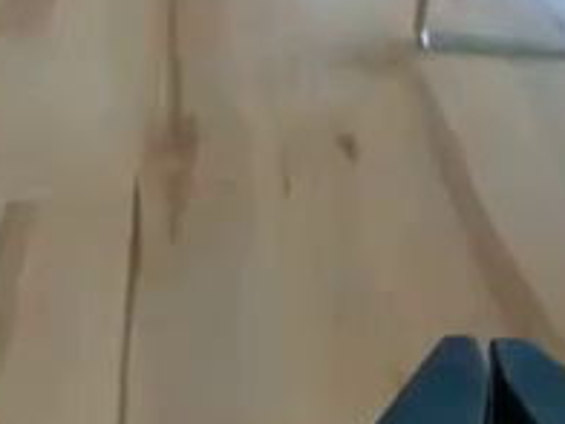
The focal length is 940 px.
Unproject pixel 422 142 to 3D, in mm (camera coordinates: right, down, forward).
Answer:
(59, -29, 390)

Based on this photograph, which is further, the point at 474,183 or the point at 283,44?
the point at 283,44

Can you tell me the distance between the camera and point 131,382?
270mm

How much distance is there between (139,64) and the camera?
42.6 cm

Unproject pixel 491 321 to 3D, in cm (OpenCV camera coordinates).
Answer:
(6.9, 3.6, 30.1)

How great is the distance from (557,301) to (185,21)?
0.785 ft

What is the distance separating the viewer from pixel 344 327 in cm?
29.4

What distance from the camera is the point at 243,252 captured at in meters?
0.320

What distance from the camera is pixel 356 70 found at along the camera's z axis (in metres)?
0.441

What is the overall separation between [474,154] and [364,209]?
0.068 m

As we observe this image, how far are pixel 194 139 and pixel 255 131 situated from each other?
2.6 centimetres

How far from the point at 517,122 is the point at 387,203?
0.097 m

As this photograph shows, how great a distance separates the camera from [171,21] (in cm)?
46.2

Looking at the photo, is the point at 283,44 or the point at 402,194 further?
the point at 283,44

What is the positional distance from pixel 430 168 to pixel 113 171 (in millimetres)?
121

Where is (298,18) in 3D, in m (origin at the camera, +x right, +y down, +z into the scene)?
(0.010, -0.098, 0.481)

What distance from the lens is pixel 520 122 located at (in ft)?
1.353

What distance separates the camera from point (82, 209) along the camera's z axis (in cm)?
33.3

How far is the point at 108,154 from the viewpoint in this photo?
1.194ft

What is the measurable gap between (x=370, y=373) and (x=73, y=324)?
8.9 centimetres
